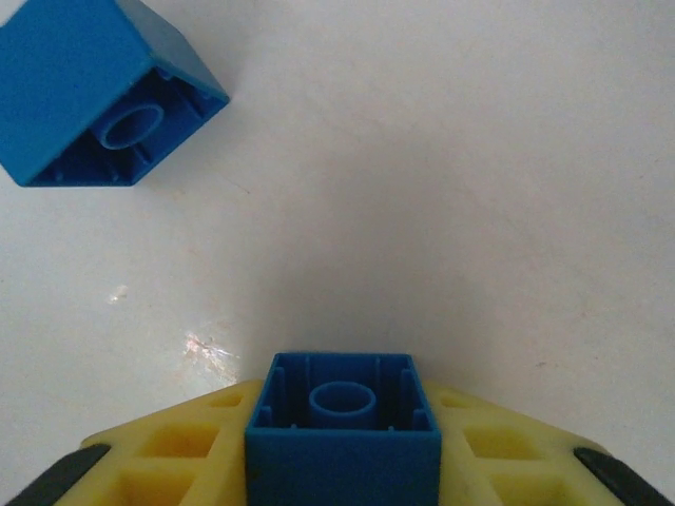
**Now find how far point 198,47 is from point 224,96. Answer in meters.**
0.014

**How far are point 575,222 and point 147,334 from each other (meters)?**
0.102

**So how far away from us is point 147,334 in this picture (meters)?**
0.102

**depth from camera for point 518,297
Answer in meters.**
0.090

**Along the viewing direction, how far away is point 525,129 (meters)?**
0.084

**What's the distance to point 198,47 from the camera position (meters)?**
0.089

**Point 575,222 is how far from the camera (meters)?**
0.086

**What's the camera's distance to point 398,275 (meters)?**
0.092

